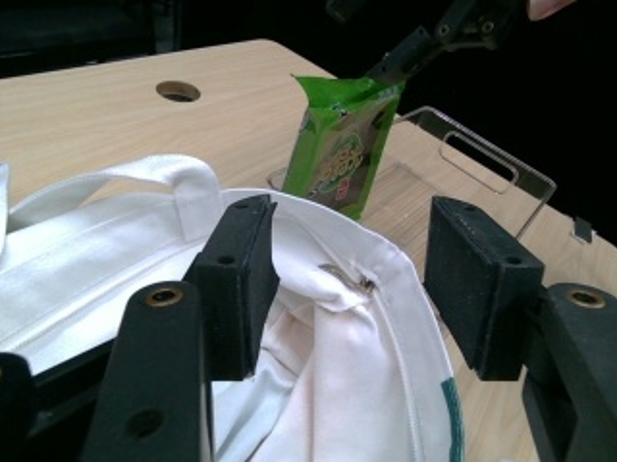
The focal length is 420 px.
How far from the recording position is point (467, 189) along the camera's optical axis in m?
0.501

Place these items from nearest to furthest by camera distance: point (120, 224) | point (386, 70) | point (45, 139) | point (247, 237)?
point (247, 237) < point (120, 224) < point (386, 70) < point (45, 139)

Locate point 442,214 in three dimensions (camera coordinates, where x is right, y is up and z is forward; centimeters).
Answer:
(3.3, 0.4, 10.3)

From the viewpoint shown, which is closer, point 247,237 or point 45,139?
point 247,237

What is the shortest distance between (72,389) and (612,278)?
20.74 inches

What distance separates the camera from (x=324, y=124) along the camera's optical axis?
24.9 cm

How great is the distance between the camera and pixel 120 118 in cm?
42.2

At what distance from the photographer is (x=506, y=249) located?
0.275ft

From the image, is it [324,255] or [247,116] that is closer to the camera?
[324,255]

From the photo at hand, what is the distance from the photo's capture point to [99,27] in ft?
3.285

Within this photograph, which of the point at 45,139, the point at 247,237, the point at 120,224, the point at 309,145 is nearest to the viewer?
the point at 247,237

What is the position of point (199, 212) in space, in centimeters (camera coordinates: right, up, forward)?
(-5.7, 1.0, 22.4)

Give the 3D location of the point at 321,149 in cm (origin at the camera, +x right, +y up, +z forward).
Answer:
(0.8, 5.2, 26.4)

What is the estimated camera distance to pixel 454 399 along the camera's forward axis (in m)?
0.182

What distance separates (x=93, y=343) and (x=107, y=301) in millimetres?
21

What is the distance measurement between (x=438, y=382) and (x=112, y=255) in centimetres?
16.8

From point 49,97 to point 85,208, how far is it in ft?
0.893

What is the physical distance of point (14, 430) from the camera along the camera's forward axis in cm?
5.8

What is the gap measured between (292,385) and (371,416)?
5.0 cm

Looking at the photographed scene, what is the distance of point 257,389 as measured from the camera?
24.0 cm

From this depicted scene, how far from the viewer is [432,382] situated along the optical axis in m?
0.195

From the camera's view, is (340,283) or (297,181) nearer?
(340,283)

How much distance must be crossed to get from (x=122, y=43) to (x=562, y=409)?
1.195m
